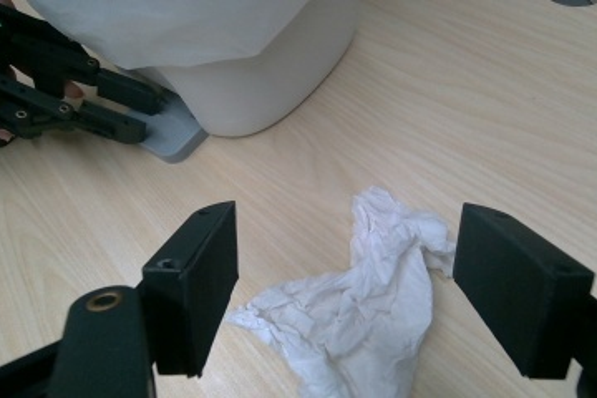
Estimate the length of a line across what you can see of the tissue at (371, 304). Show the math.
Physical size ≈ 10.8 cm
Opposite edges: (295, 375), (448, 235)
Size in pixels = sqrt((448 - 295)^2 + (375 - 235)^2) = 207 px
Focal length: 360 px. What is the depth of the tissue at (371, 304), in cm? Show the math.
Depth = focal length * physical size / size in pixels = 360 * 10.8 / 207 = 18.8 cm
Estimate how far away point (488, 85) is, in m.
0.26
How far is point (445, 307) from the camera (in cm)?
19.3
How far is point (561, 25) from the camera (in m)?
0.28
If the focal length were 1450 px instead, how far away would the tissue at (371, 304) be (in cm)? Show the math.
Depth = focal length * physical size / size in pixels = 1450 * 10.8 / 207 = 75.7 cm
